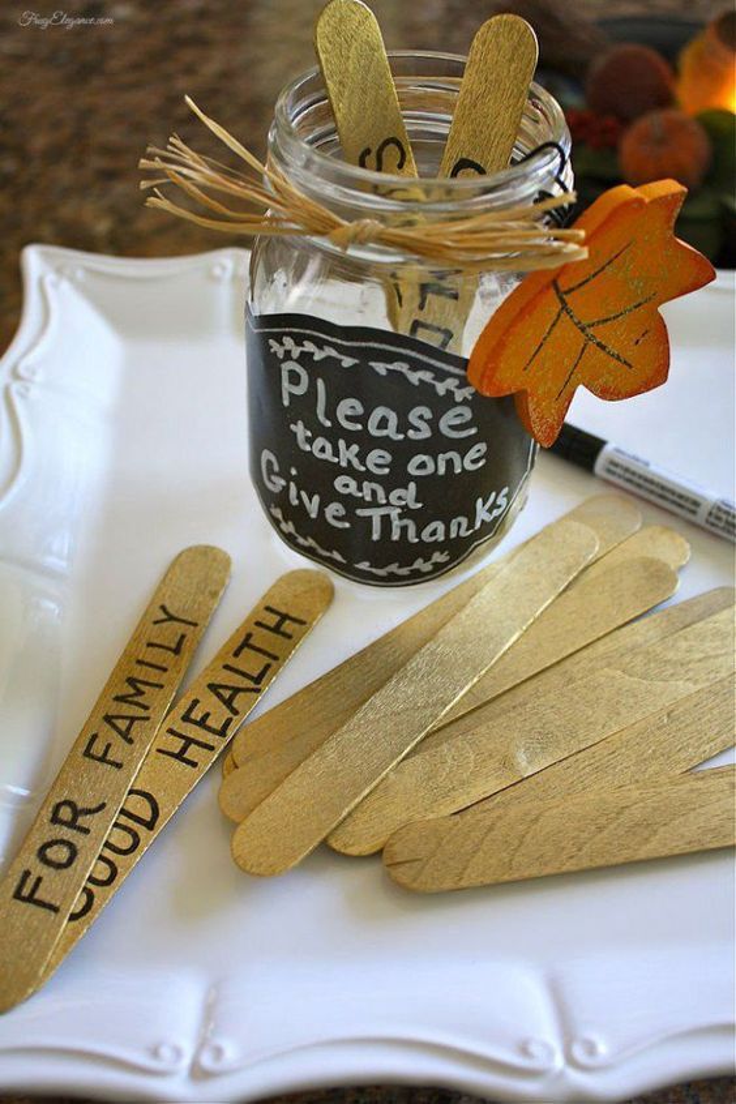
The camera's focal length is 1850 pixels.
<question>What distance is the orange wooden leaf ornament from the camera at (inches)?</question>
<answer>17.9</answer>
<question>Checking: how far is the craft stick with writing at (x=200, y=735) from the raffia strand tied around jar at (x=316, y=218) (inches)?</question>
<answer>5.3</answer>
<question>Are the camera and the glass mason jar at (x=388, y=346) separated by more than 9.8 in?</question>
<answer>yep</answer>
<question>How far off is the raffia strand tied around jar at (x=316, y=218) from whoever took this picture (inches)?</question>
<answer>17.5</answer>
